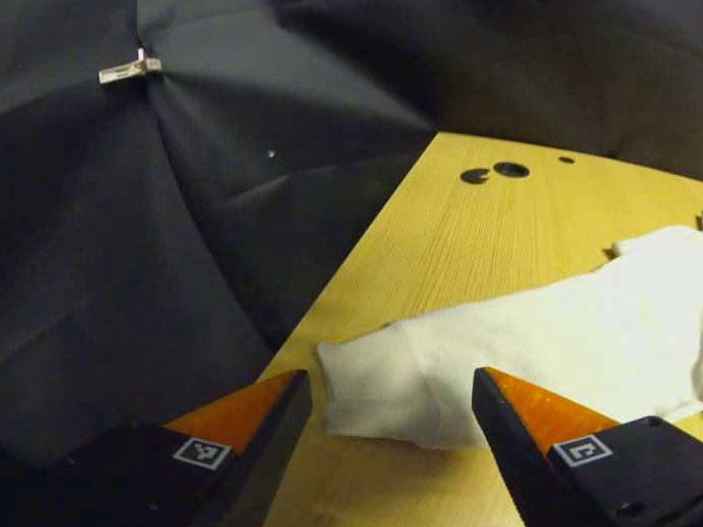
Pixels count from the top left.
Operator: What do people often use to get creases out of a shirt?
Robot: An iron
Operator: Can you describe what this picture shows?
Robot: A gripper with two black and orange fingers is held over a light wooden table with white cloth on it, and dark fabric hangs behind and to the left.
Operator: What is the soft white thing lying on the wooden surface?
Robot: It looks like a piece of white fabric, possibly a garment.
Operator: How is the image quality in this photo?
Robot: The picture is a bit soft and grainy, with a warm yellowish tint on the table.
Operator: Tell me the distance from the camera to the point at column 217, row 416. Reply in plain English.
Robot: Along the camera's viewing axis, the point at column 217, row 416 is 10.2 cm out.
